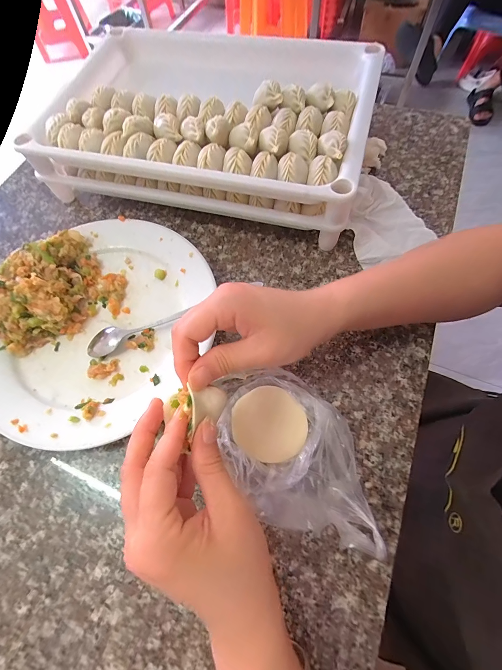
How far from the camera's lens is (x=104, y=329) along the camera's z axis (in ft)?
0.988

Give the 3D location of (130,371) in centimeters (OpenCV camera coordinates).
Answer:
(-11.8, 3.5, 28.3)

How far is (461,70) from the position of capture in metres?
1.841

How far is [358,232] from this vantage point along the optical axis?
32.2 centimetres

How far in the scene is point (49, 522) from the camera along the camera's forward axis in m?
0.246

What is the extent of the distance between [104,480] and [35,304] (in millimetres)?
175

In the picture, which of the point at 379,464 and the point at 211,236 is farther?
the point at 211,236

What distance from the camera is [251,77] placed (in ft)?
1.305

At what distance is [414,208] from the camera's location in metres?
0.353

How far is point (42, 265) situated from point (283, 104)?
316mm

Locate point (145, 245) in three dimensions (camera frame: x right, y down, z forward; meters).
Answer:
(-0.122, -0.104, 0.336)

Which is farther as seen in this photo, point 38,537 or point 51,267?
point 51,267

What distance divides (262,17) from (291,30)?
1.157ft

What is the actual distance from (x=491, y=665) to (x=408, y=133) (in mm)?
542

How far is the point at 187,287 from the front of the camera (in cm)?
31.2

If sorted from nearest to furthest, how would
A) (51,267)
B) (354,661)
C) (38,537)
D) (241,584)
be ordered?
1. (241,584)
2. (354,661)
3. (38,537)
4. (51,267)

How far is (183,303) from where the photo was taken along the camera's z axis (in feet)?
1.006

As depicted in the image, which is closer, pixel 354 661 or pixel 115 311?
pixel 354 661

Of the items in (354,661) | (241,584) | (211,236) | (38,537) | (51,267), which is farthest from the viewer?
(211,236)

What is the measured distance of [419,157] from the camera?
1.270ft

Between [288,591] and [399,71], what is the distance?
2.040m

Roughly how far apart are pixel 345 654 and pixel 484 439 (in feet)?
0.624

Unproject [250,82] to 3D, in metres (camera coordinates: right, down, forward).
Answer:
(0.000, -0.350, 0.404)
